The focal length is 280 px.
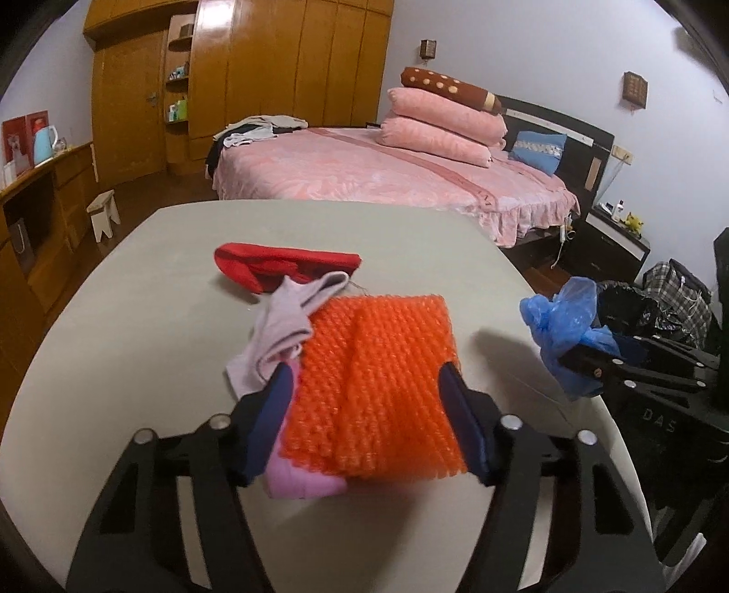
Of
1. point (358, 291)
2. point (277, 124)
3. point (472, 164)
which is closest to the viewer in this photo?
point (358, 291)

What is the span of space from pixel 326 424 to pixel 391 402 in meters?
0.037

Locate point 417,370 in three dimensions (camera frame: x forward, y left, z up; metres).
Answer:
(0.162, -0.030, -0.042)

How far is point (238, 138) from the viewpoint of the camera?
1.170 metres

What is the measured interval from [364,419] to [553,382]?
0.577ft

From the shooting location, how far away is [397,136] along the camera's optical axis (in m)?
1.238

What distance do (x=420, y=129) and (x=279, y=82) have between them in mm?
2198

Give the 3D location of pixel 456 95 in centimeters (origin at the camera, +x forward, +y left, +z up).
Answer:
(106.6, -44.2, 100.8)

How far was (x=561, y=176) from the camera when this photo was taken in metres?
1.536

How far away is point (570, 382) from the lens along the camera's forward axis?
0.145 meters

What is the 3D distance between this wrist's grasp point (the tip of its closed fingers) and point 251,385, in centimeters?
7.2

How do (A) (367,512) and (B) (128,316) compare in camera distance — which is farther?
(B) (128,316)

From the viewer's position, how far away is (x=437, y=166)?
1.035 metres

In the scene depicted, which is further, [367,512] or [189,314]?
[189,314]

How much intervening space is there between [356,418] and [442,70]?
3220mm

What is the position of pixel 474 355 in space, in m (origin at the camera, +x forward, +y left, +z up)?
(0.216, -0.089, -0.046)

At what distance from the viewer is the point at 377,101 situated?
3005mm

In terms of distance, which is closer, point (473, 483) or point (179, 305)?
point (473, 483)

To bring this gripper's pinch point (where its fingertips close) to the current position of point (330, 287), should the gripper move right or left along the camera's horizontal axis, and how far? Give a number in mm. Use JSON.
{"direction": "left", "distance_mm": 23}

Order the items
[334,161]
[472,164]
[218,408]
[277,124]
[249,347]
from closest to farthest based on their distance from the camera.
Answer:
[218,408] < [249,347] < [334,161] < [472,164] < [277,124]

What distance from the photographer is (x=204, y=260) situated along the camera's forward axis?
0.277 meters

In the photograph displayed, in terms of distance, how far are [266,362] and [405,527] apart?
117 millimetres

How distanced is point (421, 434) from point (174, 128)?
3424mm

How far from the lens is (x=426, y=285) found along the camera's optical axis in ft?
0.936

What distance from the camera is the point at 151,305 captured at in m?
0.212

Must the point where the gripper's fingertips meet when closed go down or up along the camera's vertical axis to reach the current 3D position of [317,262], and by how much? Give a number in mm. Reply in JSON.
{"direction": "up", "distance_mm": 64}

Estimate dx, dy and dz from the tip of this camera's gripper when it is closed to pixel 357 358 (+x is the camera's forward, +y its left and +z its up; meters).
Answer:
(0.042, 0.005, -0.002)
